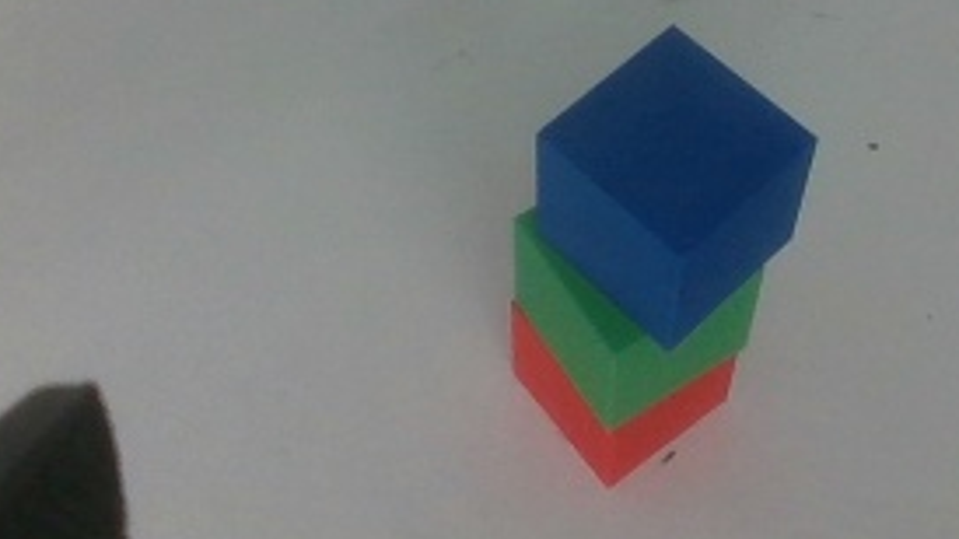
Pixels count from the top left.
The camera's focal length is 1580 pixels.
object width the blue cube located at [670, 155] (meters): 0.067
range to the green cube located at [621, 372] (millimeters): 421
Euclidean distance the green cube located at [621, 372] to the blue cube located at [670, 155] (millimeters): 73
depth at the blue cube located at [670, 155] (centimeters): 38.1
